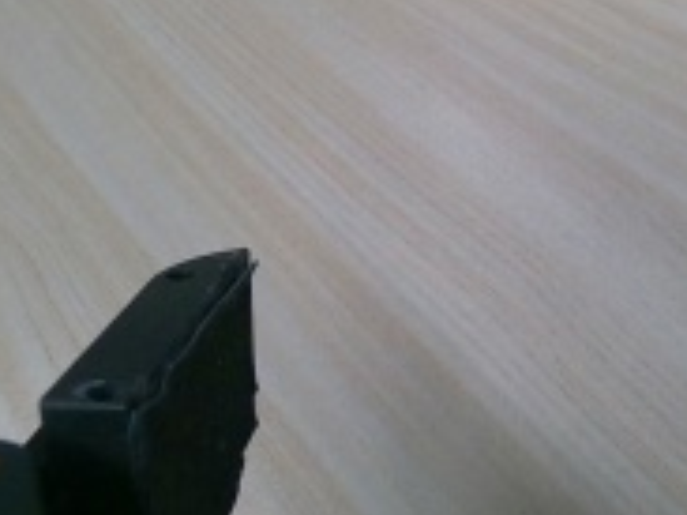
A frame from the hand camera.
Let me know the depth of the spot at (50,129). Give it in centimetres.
20.6 centimetres
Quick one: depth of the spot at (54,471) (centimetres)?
7.0 centimetres
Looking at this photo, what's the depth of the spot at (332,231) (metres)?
0.169 metres
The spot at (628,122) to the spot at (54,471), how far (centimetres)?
13.2 centimetres
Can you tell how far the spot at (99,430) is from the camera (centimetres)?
6.8 centimetres
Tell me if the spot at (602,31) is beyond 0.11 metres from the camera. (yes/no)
yes
